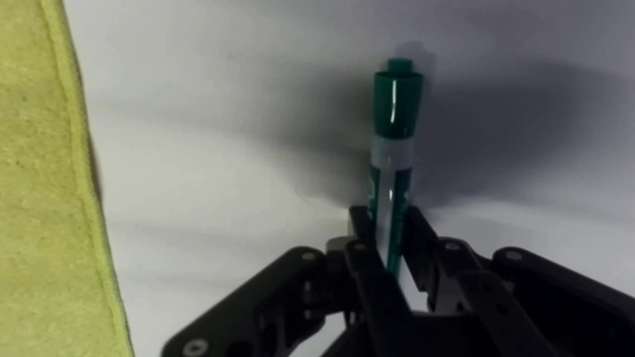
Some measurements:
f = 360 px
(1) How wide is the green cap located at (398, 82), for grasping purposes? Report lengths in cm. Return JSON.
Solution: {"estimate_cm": 1.7}
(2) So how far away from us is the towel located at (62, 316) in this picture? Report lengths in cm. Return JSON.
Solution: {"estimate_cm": 19.6}
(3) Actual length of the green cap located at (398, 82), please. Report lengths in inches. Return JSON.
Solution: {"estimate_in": 1.2}
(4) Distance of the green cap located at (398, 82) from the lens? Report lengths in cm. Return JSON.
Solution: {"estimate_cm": 13.2}
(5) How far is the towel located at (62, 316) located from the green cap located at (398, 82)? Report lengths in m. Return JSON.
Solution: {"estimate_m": 0.209}
